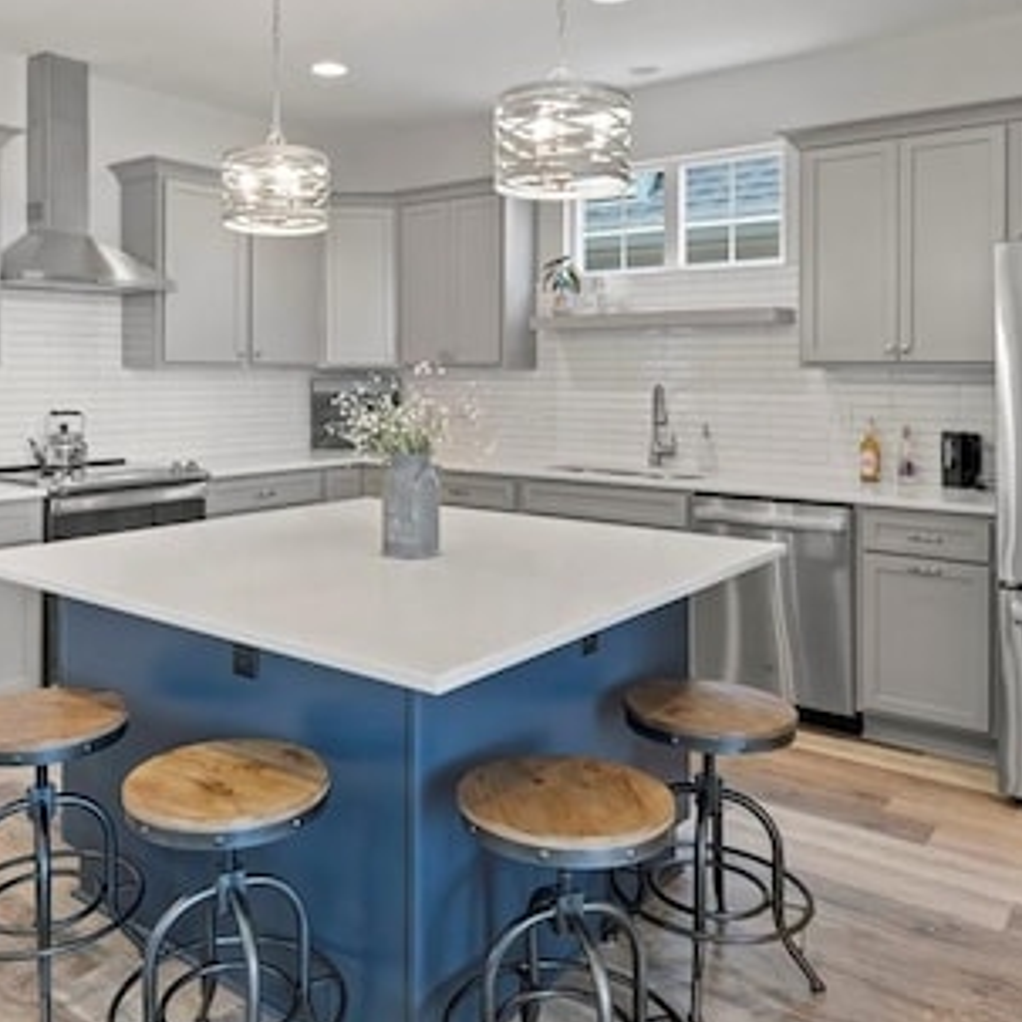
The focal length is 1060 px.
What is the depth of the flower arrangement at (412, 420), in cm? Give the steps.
Edges: (322, 425), (480, 417)
Actual size ~ 41.7 cm
Size in pixels = sqrt((480 - 322)**2 + (425 - 417)**2) = 158 px
Distance = focal length * actual size / size in pixels = 1060 * 41.7 / 158 = 279.8 cm
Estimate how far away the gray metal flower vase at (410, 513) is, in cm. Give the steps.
Edges: (410, 452), (410, 559)
Actual size ~ 28.2 cm
Size in pixels = 559 - 452 = 107 px
Distance = focal length * actual size / size in pixels = 1060 * 28.2 / 107 = 279.4 cm
